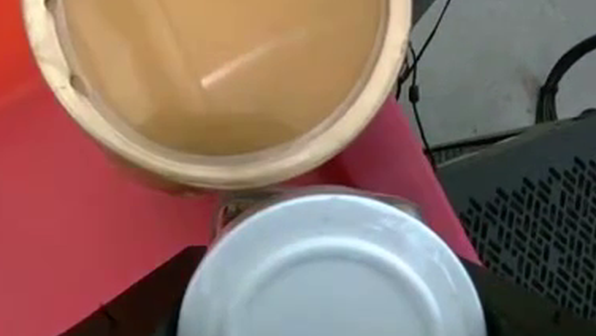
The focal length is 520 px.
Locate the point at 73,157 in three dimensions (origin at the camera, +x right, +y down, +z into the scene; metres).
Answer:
(-0.079, -0.004, 0.175)

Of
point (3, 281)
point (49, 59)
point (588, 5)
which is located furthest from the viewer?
point (588, 5)

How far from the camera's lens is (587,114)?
1.832 ft

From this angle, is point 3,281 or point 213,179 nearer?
point 213,179

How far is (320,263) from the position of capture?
0.241ft

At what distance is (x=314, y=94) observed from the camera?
0.082 meters

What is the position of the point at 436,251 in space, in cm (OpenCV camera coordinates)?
(2.0, 1.2, 7.6)

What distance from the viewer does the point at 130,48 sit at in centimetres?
7.7

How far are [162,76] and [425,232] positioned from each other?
0.046 meters

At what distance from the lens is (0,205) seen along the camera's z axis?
0.555ft

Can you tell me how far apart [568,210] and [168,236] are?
1.554ft

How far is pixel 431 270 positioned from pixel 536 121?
4.007 feet

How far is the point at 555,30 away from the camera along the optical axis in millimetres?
1203

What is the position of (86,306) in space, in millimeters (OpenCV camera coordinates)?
(-74, 49, 173)

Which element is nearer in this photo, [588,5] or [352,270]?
[352,270]

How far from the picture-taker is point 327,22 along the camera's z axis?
0.084m

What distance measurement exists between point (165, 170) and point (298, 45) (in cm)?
3.0

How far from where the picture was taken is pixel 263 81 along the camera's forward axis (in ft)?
0.271

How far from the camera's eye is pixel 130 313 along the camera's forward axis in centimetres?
7.1

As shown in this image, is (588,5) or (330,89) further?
(588,5)

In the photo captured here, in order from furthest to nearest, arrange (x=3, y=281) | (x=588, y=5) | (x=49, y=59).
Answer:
1. (x=588, y=5)
2. (x=3, y=281)
3. (x=49, y=59)

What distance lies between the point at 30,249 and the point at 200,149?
0.123m
